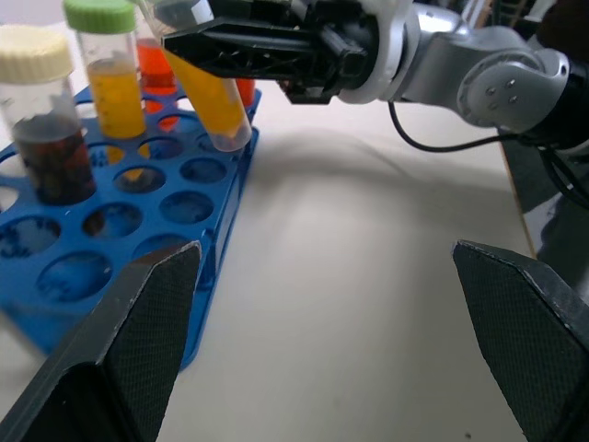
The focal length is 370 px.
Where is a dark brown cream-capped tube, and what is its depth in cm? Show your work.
Location: (41, 119)
Endpoints: (25, 26), (54, 195)
Span in pixels = √((54 - 25)² + (195 - 26)²) = 171 px
Real span ≈ 7.3 cm
Depth = focal length × real span / span in pixels = 370 × 7.3 / 171 = 15.8 cm
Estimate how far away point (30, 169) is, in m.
0.17
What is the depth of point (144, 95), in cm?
28.1
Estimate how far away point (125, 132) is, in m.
0.23
